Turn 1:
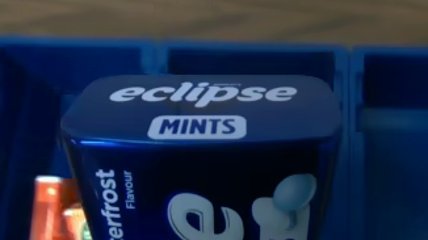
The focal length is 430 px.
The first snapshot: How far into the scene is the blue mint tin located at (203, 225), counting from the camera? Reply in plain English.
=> 64 millimetres, roughly.
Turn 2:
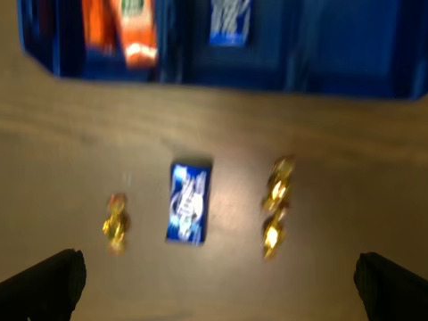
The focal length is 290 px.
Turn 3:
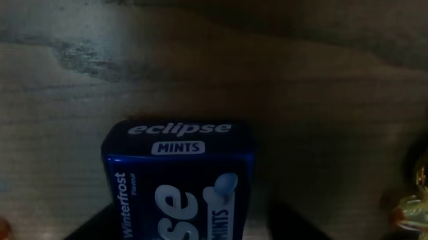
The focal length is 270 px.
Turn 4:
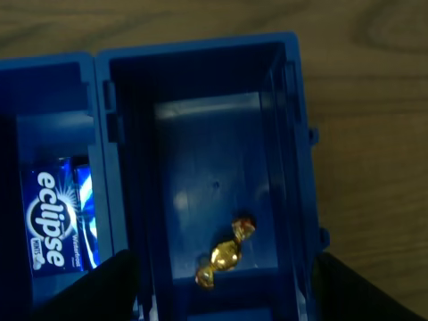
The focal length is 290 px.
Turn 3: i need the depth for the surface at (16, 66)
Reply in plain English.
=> 76 millimetres or so.
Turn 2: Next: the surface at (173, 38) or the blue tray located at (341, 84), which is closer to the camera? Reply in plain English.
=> The surface at (173, 38) is in front.
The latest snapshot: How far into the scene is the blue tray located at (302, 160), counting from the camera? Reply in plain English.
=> That's 141 millimetres.
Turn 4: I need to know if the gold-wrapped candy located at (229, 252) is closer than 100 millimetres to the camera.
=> nope
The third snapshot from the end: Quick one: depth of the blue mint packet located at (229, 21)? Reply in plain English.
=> The blue mint packet located at (229, 21) sits about 248 millimetres away.
